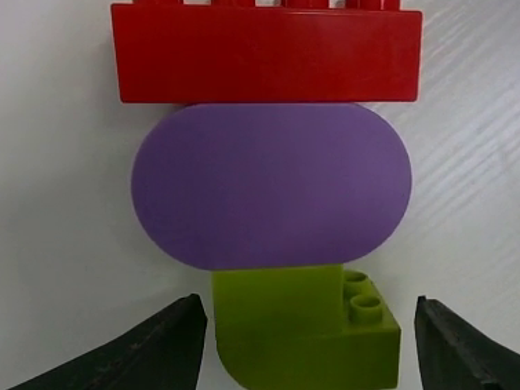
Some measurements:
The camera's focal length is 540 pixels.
(1) Let me know the depth of the red lego located at (224,51). Roughly is fine.
Solution: roughly 11 centimeters
(2) Say whether the arm needs to shift left or right to align with the red lego located at (224,51).
Solution: left
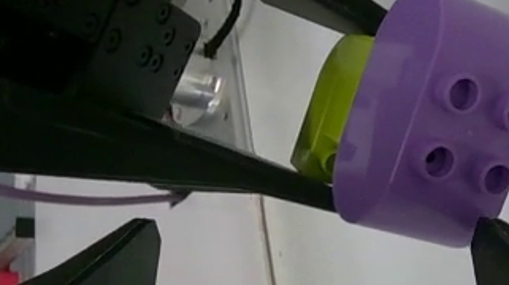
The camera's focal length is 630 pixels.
(3) Let me know the depth of the yellow-green lego located at (341,72). Roughly is fine.
Solution: roughly 19 centimeters
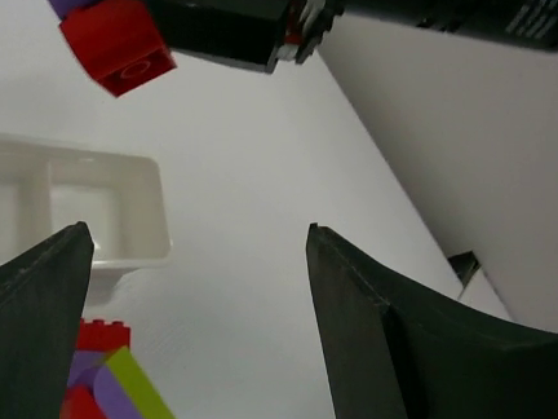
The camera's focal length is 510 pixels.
(4) Let me know the depth of the green brick located at (120,362). Roughly is fine.
Solution: roughly 34 centimeters
